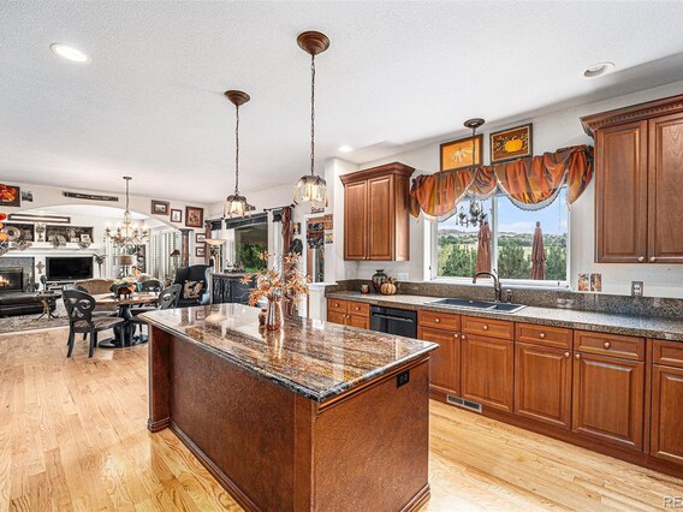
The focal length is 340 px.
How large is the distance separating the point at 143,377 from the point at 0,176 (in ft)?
14.5

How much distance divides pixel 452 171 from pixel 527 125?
0.81 meters

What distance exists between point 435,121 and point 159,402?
3468 millimetres

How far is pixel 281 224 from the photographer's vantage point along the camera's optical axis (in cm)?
637

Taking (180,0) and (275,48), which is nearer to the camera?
(180,0)

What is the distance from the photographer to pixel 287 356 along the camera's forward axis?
1.71m

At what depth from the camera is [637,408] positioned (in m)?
2.14

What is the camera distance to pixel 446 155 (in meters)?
3.73

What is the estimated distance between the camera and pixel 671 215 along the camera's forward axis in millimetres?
2226

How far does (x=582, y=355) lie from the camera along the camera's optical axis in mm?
2350

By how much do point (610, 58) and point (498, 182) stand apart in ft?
4.18

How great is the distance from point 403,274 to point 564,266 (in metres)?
1.70

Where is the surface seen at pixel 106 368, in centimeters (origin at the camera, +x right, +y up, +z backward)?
(-288, -138, -430)

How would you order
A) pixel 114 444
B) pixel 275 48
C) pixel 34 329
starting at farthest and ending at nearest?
pixel 34 329
pixel 114 444
pixel 275 48

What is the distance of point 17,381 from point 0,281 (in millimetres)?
7113

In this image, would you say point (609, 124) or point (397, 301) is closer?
point (609, 124)

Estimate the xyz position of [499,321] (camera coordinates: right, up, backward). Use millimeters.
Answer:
(1315, -543, -2744)

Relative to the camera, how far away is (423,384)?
1.88m

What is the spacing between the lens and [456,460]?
7.57ft

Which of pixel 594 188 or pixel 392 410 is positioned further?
pixel 594 188

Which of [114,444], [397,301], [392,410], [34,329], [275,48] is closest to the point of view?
[392,410]

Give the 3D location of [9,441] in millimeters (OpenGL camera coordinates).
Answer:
(-2492, -1397, -2658)

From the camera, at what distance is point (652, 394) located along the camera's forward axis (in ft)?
6.81
